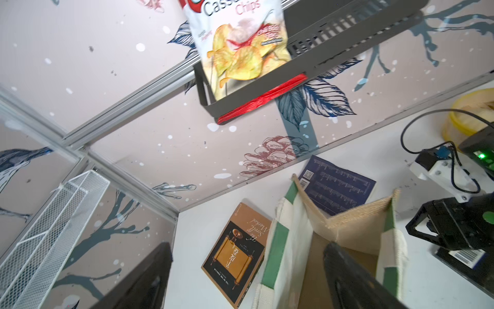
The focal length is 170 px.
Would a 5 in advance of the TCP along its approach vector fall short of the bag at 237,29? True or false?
true
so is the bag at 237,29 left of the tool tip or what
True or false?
true
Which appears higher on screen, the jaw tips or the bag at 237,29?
the bag at 237,29
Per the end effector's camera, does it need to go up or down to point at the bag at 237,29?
up
